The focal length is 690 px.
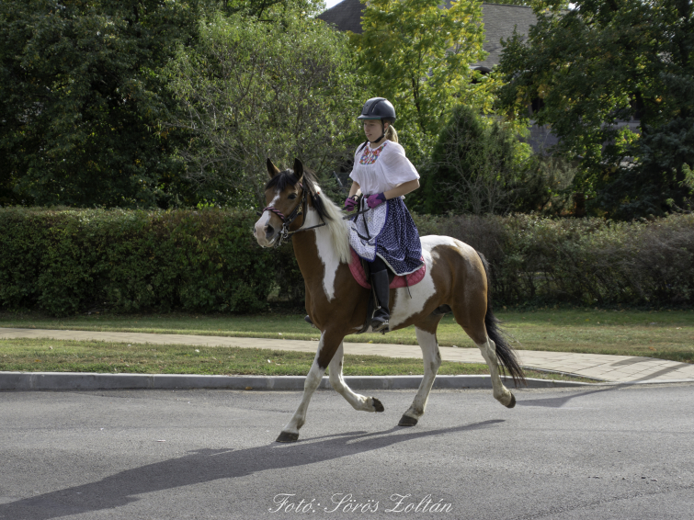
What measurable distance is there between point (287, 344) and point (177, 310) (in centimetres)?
643

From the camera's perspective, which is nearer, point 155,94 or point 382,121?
point 382,121

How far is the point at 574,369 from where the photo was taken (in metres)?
9.31

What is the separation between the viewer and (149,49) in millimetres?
22020

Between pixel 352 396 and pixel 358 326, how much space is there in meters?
0.74

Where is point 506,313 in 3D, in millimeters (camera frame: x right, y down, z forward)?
(3907, 1321, 16909)

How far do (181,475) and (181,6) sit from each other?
1955cm

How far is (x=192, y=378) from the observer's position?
27.4 feet

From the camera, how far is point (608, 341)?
12016mm

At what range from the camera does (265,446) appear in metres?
5.55

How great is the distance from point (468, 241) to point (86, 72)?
12.2 metres

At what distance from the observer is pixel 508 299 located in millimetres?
17933

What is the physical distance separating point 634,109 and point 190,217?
689 inches

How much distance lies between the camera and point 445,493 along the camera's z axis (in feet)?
14.1

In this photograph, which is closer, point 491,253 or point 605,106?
point 491,253

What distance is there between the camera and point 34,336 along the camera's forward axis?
12.4 meters

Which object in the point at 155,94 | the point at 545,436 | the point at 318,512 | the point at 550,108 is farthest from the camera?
the point at 550,108

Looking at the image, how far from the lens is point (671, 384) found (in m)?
8.54

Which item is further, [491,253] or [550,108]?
[550,108]

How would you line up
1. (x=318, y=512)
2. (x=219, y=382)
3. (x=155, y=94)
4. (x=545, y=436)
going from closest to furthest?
(x=318, y=512) → (x=545, y=436) → (x=219, y=382) → (x=155, y=94)

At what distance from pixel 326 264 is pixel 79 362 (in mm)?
4772

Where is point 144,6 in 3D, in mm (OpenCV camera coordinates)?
(-6434, -8062, 22197)

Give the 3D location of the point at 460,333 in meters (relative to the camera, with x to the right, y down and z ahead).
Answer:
(2.19, 1.43, 13.33)
